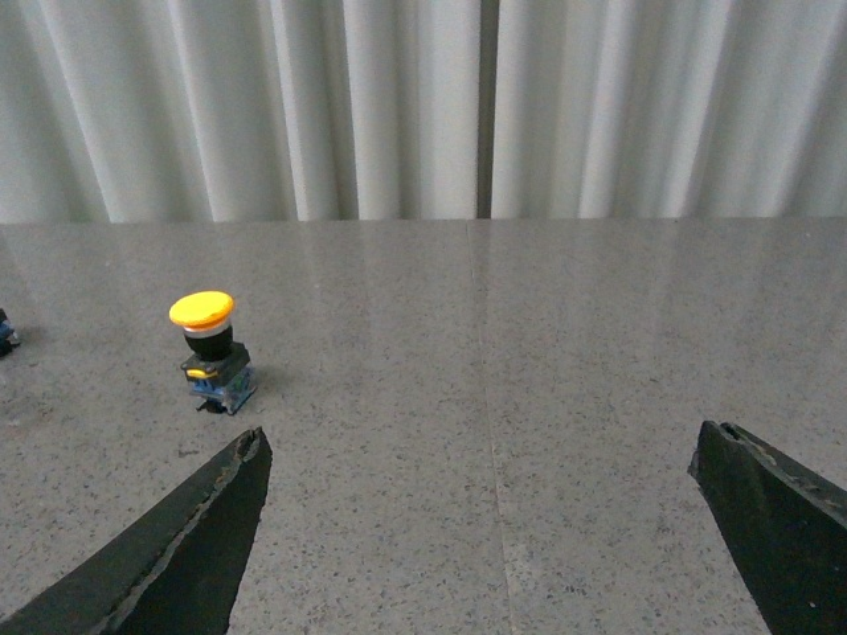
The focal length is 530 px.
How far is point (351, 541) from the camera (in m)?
0.270
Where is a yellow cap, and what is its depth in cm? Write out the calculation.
Pixel: (204, 310)
Endpoints: (170, 310), (232, 310)
Span in pixels = 232 - 170 = 62 px
True span: about 3.8 cm
Depth = focal length * true span / span in pixels = 530 * 3.8 / 62 = 32.5 cm
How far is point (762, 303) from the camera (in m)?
0.489
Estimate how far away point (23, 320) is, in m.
0.473
